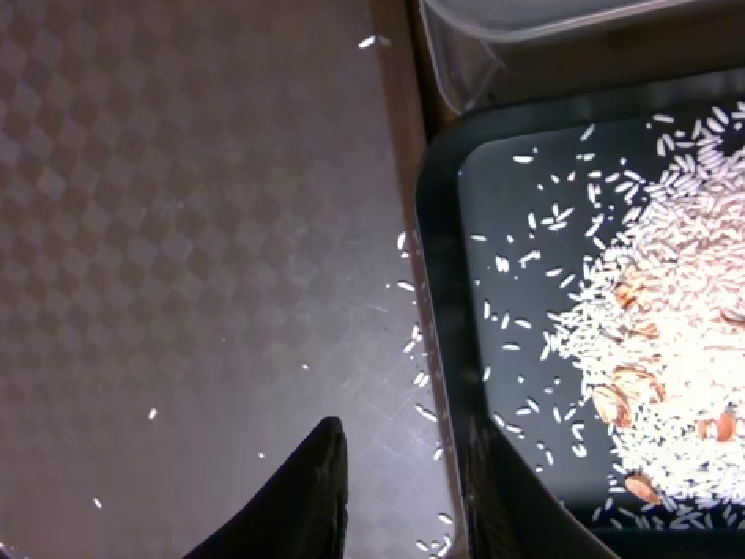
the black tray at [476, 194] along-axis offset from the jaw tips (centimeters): 11
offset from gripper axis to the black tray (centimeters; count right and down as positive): 3, -2
